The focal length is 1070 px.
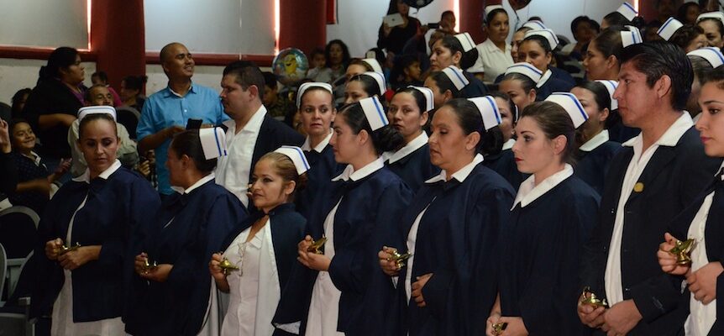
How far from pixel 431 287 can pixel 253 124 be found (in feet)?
7.78

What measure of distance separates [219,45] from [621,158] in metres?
10.0

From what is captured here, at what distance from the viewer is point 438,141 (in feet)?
15.3

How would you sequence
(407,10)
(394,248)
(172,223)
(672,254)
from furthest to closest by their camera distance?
(407,10), (172,223), (394,248), (672,254)

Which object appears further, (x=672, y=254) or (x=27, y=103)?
(x=27, y=103)

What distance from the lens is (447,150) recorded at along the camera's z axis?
4.63 metres

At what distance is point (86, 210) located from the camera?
6.14 m

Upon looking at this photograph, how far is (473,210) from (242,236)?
153 centimetres

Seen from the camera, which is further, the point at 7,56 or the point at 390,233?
the point at 7,56

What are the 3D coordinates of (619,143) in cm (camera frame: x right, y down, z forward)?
(131, -13, 546)

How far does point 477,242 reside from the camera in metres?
4.46

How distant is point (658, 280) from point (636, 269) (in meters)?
0.15

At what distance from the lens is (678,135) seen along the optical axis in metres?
3.78

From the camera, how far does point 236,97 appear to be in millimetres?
6547

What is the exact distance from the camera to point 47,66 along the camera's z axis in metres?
8.16

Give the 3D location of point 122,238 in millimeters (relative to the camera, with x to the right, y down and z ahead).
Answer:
(-1370, 405, 6109)

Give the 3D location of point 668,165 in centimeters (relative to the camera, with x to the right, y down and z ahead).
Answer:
(107, -1, 374)

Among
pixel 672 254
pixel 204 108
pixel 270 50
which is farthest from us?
pixel 270 50

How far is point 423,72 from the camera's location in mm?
8836

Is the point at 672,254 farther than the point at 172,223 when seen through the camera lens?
No

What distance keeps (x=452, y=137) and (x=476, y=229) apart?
434 millimetres

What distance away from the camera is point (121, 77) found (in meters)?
11.9

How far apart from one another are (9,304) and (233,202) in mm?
1740
